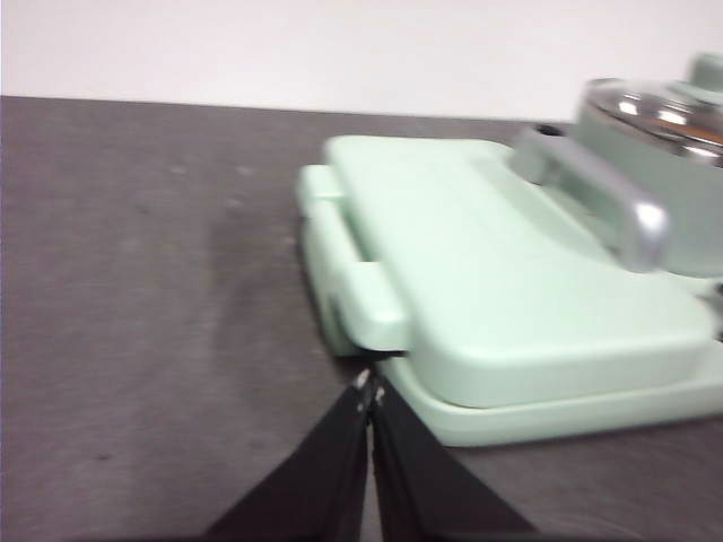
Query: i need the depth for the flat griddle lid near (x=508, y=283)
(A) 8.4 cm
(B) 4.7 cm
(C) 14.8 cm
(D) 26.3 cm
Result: D
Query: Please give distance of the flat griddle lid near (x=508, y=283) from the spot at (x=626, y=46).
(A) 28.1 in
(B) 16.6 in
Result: A
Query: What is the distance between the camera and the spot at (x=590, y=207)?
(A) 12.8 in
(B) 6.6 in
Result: A
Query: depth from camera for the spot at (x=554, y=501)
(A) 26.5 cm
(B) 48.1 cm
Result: A
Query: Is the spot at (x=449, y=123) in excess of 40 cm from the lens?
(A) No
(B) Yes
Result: B
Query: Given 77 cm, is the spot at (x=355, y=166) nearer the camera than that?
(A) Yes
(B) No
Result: A
